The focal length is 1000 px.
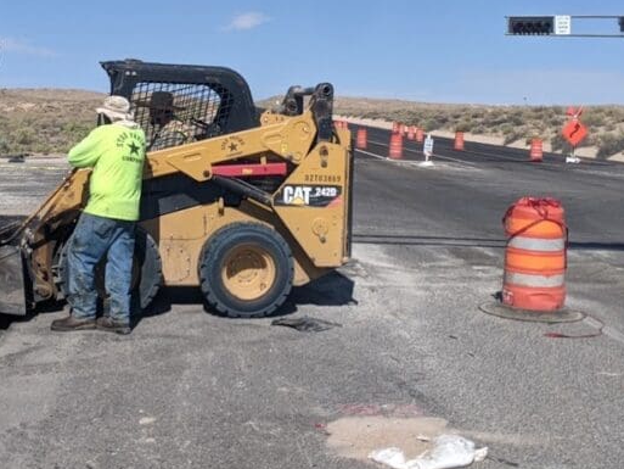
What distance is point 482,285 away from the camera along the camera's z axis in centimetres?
1092

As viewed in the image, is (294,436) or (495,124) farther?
(495,124)

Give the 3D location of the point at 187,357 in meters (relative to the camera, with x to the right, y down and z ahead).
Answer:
(-0.90, 0.88, 7.26)

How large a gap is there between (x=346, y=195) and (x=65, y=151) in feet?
98.7

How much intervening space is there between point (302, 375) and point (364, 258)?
5.74 m

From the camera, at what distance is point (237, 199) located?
339 inches

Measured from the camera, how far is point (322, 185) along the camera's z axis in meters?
8.78

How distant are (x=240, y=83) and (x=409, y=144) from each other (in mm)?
44338

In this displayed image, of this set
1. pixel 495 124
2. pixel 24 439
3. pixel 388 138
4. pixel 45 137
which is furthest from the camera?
pixel 495 124

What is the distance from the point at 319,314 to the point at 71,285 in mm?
2227

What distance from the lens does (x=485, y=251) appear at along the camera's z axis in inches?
542

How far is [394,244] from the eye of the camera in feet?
46.3

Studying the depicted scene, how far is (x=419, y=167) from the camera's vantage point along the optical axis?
32.4 m

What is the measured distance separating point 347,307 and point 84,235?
2.68m

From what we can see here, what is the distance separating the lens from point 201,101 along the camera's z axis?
9.25m

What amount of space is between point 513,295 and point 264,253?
2339mm

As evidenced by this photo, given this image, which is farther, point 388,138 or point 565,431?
point 388,138

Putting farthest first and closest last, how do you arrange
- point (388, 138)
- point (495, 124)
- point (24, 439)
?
1. point (495, 124)
2. point (388, 138)
3. point (24, 439)

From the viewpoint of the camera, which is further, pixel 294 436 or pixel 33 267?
pixel 33 267

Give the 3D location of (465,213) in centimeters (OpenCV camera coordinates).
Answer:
(284, -39, 1877)

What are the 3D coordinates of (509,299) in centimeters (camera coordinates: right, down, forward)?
(179, 58, 926)

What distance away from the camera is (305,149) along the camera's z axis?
866 cm

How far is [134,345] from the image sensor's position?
7.57 metres
